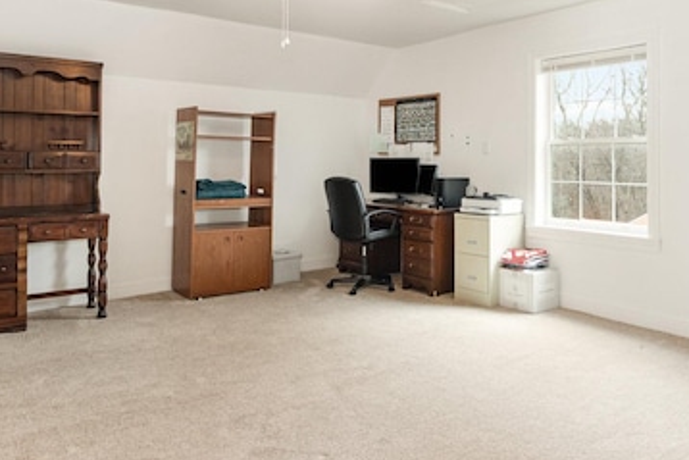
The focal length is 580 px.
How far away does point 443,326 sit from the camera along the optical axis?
436 cm

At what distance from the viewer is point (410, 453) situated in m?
2.54

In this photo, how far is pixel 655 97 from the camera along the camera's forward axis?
4.05 m

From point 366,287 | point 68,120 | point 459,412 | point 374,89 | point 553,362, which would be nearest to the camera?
point 459,412

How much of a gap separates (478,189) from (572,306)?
4.45 ft

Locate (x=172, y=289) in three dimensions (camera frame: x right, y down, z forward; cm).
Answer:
(-160, 53, 549)

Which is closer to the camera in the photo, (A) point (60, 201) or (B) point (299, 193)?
(A) point (60, 201)

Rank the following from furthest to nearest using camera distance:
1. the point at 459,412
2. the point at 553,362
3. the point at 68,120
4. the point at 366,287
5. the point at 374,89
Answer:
the point at 374,89, the point at 366,287, the point at 68,120, the point at 553,362, the point at 459,412

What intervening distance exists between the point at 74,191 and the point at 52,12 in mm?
1452

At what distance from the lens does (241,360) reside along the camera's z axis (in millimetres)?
3647

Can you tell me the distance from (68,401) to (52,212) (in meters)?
1.94

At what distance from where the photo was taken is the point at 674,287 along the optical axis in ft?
13.4

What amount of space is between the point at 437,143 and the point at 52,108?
11.7ft

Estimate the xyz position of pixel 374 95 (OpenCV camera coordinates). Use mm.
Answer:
(353, -1605, 6643)

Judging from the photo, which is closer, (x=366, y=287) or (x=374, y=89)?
(x=366, y=287)

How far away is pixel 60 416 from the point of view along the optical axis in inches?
114

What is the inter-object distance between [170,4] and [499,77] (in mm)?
2942

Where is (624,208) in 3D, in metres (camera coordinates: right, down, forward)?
(2.18, -0.18, 4.46)

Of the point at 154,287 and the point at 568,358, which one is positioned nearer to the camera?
the point at 568,358

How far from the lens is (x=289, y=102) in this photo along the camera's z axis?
6.18 meters

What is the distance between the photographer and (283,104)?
242 inches

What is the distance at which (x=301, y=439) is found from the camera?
8.74 ft

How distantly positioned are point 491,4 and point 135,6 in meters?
2.88
